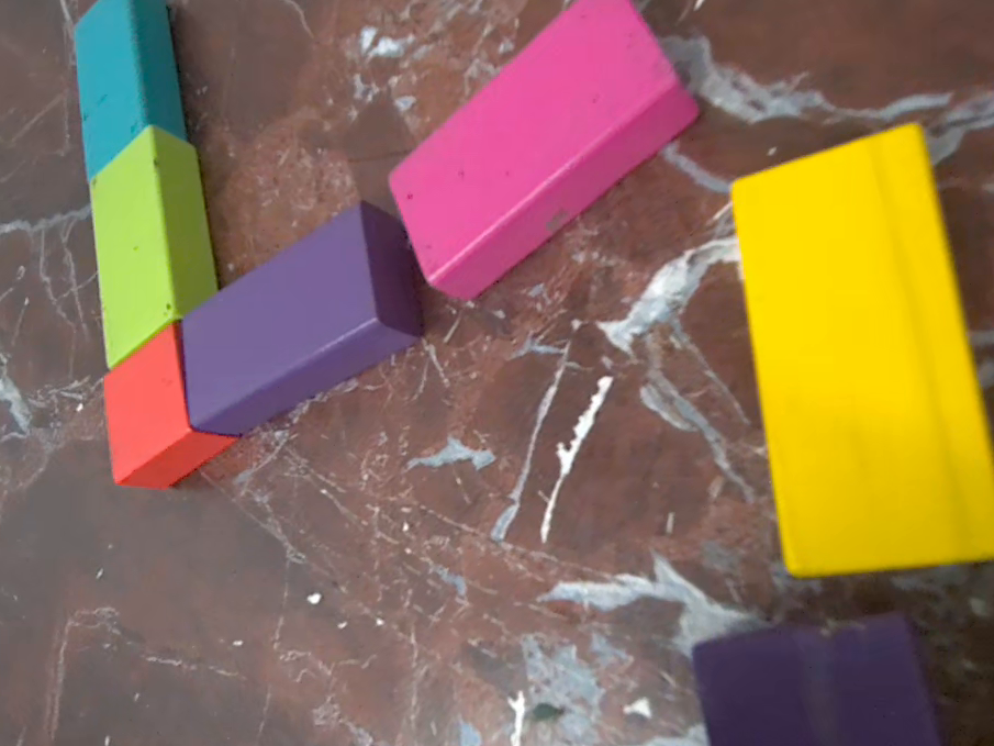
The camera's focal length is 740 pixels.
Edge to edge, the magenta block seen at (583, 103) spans 3 cm.
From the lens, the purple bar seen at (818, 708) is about 10 cm away.
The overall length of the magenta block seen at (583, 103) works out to 6 cm.
